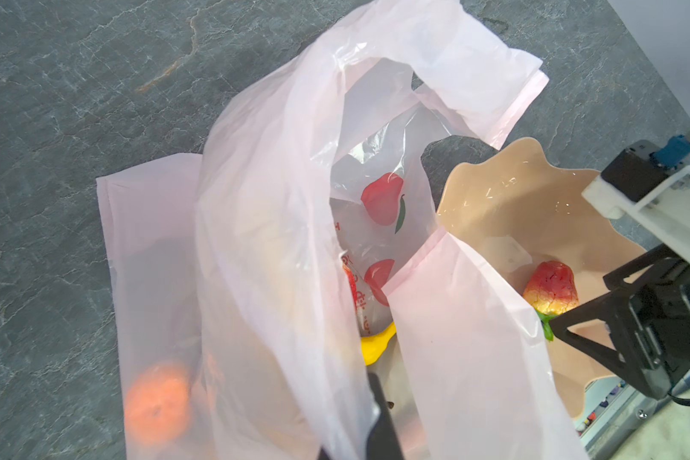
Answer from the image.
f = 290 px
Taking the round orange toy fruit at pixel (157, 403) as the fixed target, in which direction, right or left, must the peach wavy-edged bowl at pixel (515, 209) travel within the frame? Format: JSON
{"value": "left"}
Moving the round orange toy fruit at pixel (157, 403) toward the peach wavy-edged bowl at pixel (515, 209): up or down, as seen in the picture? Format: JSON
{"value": "up"}
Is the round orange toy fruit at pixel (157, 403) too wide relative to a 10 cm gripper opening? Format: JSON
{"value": false}
